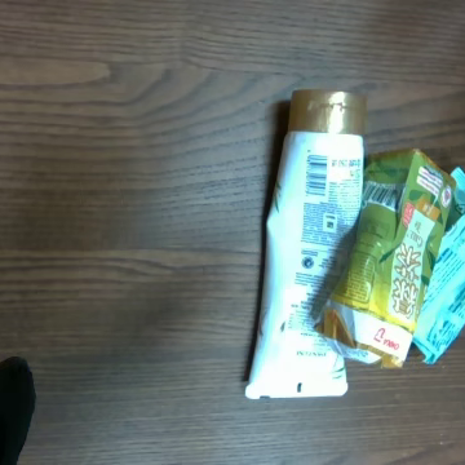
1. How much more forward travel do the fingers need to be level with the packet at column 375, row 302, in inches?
5.1 inches
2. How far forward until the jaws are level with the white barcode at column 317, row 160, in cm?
18.0 centimetres
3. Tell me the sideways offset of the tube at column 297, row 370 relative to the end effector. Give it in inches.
Right: 1.4 inches
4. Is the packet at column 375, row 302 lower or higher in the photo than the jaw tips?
Higher
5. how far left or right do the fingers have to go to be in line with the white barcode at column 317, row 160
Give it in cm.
Right: 4.4 centimetres
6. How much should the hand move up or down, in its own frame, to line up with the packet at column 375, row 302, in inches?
Down: 2.8 inches
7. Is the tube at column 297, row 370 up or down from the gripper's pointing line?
Down
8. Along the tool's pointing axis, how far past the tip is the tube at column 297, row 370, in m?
0.146 metres
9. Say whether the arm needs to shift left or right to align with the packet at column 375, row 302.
Right
